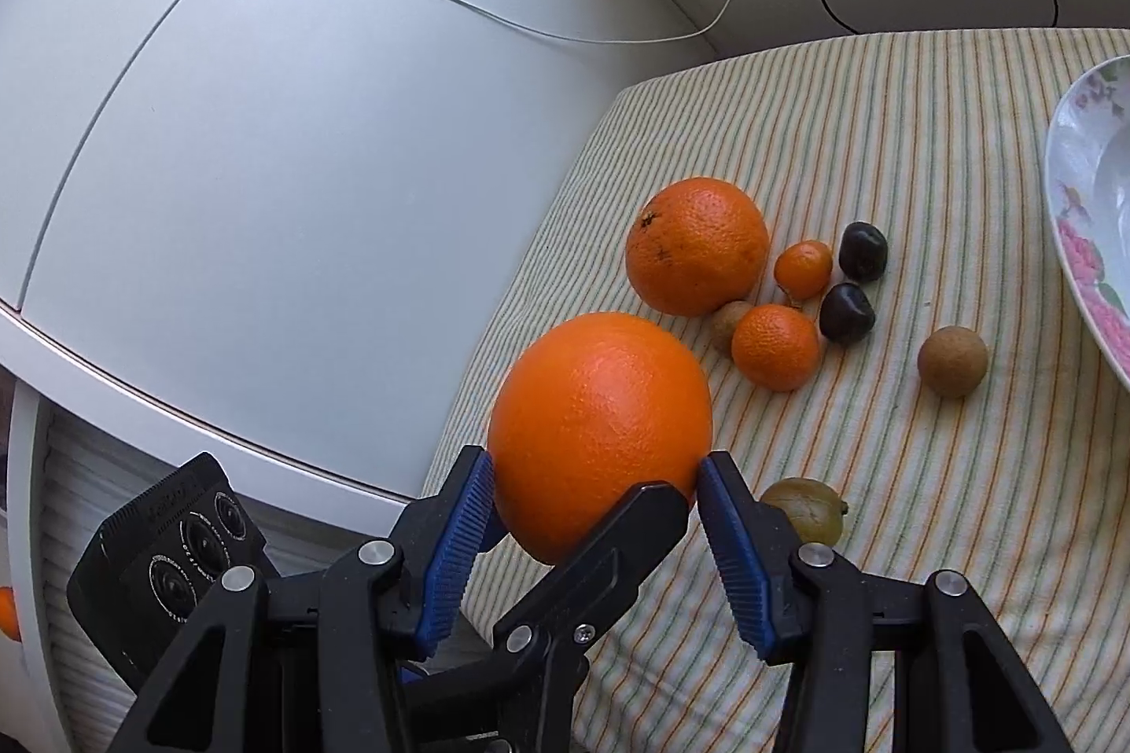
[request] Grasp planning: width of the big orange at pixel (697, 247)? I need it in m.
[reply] approx. 0.071 meters
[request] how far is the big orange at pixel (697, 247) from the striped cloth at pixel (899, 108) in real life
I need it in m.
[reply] approx. 0.145 meters
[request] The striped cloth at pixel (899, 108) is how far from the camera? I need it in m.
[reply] approx. 0.199 meters
